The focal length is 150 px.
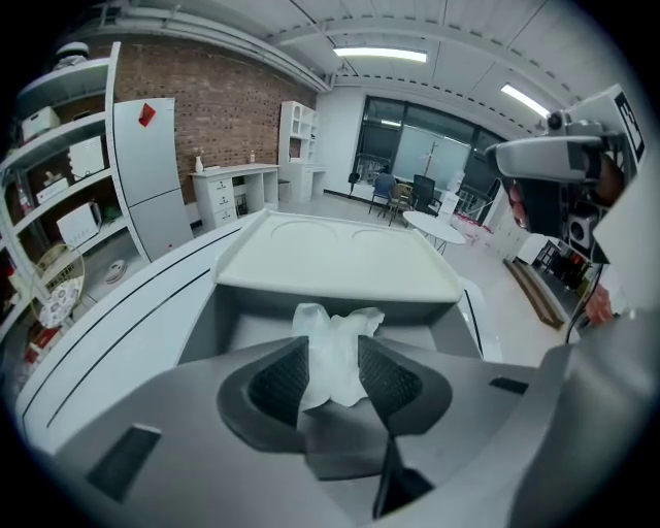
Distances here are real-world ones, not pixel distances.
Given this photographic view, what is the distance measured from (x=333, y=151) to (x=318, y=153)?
0.413 m

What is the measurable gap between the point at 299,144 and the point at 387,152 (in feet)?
6.831

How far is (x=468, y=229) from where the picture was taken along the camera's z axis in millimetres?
2585

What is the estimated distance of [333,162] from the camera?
11.488 ft

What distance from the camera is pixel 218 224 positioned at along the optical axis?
1.667 m

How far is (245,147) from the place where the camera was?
6.564ft

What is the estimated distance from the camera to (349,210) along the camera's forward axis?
10.189 ft

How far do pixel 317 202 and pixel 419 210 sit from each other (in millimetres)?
2054

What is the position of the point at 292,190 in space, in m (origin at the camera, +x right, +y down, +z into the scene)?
(-0.850, -1.462, 2.934)

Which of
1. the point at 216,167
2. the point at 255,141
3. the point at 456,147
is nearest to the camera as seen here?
the point at 216,167

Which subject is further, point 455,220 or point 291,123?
point 455,220

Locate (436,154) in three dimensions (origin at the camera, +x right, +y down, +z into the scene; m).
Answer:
(2.359, -2.495, 2.773)

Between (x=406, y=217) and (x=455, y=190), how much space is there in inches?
109.14

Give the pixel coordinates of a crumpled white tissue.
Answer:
(335, 322)

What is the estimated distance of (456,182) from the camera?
8.109 feet

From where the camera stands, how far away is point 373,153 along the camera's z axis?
10.918ft

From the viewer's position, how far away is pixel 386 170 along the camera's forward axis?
3447 mm
